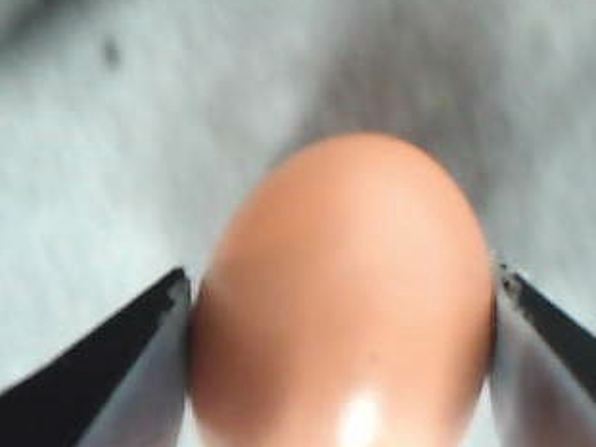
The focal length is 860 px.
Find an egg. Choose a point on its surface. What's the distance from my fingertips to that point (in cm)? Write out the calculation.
Where the fingertips would meet: at (349, 291), depth ≈ 13.4 cm
Egg: at (342, 319), depth ≈ 10.5 cm
Forward = object depth - fingertip depth = 10.5 - 13.4 = -2.9 cm
Right of the fingertips ≈ -0.1 cm
Down from the fingertips ≈ -0.2 cm
Total distance = √(forward² + right² + down²) = √((-2.9)² + (-0.1)² + (-0.2)²) = 2.9 cm
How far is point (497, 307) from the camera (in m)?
0.120
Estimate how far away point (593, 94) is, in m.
0.136
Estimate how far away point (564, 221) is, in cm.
13.9
